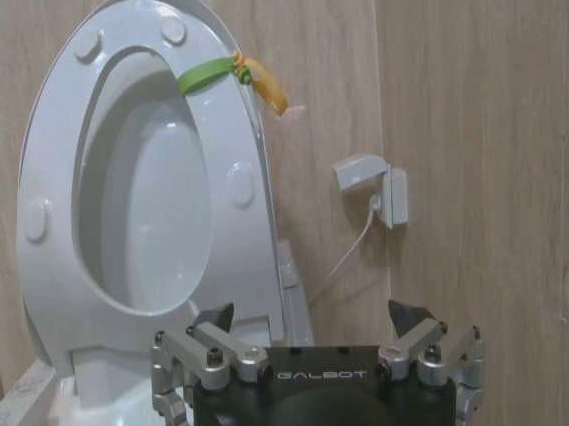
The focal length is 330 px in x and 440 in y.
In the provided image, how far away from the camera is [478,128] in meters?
0.451

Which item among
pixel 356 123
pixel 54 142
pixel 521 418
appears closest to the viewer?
pixel 521 418

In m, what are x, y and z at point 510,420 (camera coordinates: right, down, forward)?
(0.309, 0.213, 0.421)

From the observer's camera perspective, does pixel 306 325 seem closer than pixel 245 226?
No

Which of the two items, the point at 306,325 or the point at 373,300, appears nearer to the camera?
the point at 306,325

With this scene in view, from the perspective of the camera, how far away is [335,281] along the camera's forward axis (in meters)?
0.837

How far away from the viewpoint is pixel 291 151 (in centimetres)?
83.4

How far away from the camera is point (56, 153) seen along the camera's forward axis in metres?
0.495

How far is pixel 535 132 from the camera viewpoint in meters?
0.351

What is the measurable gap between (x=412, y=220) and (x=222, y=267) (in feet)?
1.405

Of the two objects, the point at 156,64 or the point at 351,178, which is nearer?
the point at 156,64

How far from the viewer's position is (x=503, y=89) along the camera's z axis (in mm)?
398

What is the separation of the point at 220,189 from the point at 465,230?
1.271ft

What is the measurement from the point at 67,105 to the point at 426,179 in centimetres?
62.6

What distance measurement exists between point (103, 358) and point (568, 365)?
638 millimetres

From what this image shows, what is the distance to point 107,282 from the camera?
0.535 m

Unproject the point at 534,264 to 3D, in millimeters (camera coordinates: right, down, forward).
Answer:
(297, 46, 364)

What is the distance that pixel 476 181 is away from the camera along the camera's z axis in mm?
464

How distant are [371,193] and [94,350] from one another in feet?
2.023

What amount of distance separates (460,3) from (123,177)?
0.593 m

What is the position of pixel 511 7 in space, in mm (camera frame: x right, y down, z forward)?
(277, -188, 375)

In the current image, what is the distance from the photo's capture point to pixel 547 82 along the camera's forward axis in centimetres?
33.1

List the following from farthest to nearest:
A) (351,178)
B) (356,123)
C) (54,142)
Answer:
(356,123), (351,178), (54,142)
